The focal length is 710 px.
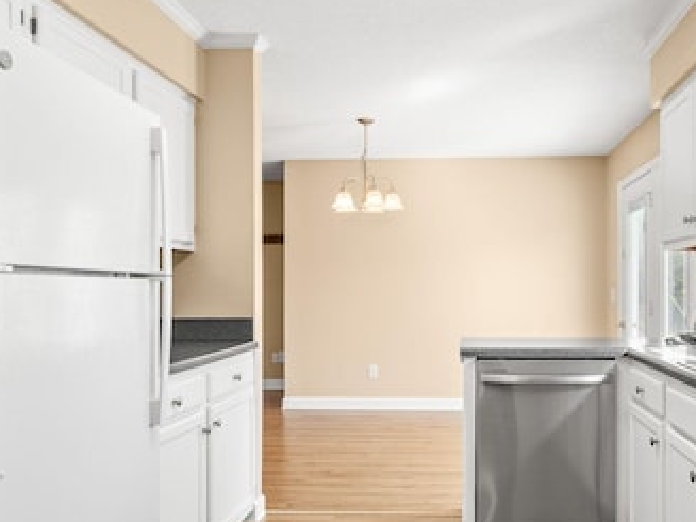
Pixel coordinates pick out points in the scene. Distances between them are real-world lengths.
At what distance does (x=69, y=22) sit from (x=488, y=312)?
193 inches

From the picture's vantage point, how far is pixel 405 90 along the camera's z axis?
4806 millimetres

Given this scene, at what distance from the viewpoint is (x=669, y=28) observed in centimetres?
344

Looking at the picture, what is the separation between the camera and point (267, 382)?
8.04 m

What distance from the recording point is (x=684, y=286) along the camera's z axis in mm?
4580

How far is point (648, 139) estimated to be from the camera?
212 inches

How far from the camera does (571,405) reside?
2.91 metres

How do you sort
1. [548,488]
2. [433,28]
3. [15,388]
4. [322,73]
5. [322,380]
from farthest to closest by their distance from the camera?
[322,380]
[322,73]
[433,28]
[548,488]
[15,388]

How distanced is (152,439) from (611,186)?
561 centimetres

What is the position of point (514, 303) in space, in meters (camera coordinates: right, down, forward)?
(1.63, 0.42, 6.83)

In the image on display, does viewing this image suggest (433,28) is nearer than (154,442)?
No

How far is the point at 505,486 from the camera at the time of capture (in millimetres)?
2943

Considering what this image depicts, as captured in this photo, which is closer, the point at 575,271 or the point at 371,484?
the point at 371,484

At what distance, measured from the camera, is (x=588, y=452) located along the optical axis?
9.49 ft

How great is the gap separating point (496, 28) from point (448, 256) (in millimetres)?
3511

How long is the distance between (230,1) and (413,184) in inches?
150

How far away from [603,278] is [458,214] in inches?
60.9

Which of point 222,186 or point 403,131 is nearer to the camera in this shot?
point 222,186

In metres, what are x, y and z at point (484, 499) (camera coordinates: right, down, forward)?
(0.58, 1.02, 2.95)

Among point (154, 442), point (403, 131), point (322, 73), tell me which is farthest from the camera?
point (403, 131)

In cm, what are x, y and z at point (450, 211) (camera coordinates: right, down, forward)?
(102, -47, 696)

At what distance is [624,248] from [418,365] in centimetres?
223

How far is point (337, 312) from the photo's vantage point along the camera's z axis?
23.1 feet
